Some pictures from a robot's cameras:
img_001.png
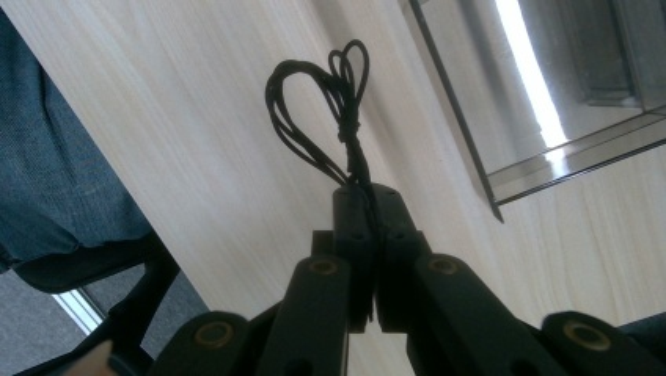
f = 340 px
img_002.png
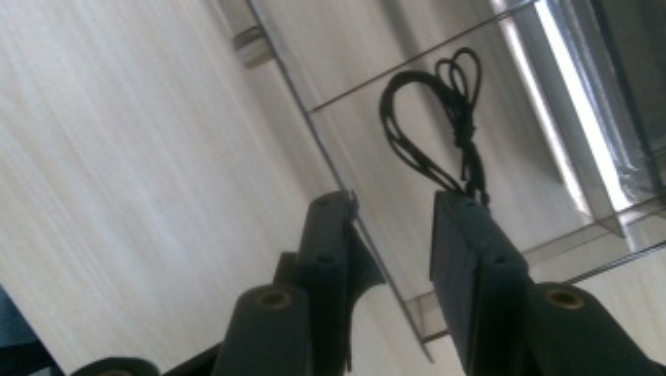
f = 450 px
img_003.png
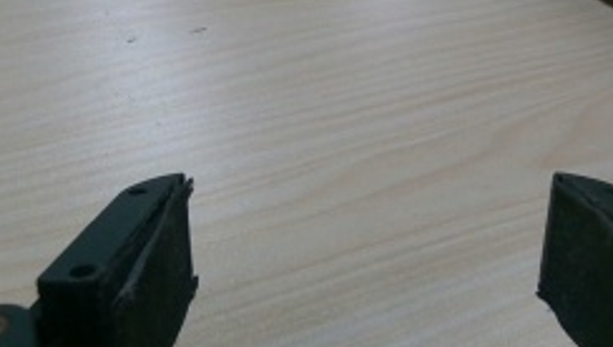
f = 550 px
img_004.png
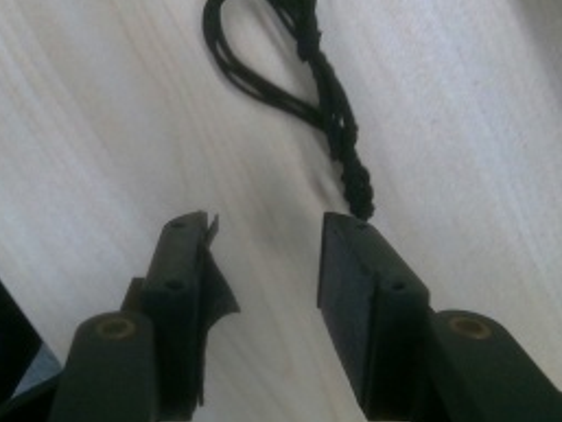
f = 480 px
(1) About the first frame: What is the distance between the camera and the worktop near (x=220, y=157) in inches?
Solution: Close to 8.5 inches.
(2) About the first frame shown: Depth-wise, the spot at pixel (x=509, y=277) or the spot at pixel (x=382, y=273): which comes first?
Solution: Pretty sure it's the spot at pixel (x=382, y=273).
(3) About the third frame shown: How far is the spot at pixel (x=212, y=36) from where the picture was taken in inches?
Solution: Approximately 10.8 inches.
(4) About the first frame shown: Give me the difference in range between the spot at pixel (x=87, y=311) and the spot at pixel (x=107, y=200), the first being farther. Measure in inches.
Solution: 31.4 inches.
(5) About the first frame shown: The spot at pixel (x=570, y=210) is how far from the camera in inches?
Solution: The spot at pixel (x=570, y=210) sits about 8.5 inches away.
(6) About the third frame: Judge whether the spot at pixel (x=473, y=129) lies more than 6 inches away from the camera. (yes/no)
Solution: Yes
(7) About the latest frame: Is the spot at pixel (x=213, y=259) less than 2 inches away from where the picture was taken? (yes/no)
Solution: No
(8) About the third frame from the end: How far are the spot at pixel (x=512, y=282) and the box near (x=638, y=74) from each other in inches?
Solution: approx 7.2 inches
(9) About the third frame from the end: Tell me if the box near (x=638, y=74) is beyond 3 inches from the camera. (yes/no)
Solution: Yes
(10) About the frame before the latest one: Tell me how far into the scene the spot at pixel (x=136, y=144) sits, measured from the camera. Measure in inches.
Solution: Depth: 8.1 inches.
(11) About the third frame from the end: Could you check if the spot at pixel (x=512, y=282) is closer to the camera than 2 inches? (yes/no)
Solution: No
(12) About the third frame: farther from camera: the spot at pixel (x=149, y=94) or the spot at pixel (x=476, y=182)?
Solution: Probably the spot at pixel (x=149, y=94).
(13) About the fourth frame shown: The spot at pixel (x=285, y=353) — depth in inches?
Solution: Approximately 5.9 inches.
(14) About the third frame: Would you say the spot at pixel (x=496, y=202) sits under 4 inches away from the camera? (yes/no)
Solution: No
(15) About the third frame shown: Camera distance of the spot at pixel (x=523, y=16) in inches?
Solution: I'd estimate 12.0 inches.
